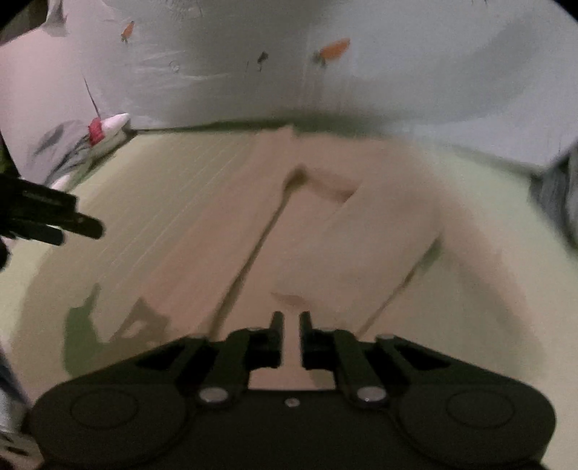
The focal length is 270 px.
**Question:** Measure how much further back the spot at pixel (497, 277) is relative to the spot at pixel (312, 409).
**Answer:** The spot at pixel (497, 277) is 16.3 cm farther back.

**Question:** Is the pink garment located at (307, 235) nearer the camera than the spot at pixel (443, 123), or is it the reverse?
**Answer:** The pink garment located at (307, 235).

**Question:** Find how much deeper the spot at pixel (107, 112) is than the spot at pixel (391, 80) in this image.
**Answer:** The spot at pixel (107, 112) is farther by 19.7 cm.

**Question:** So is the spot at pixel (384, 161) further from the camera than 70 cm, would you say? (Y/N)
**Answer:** N.

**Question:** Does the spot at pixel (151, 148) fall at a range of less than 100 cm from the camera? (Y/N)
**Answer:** Y.

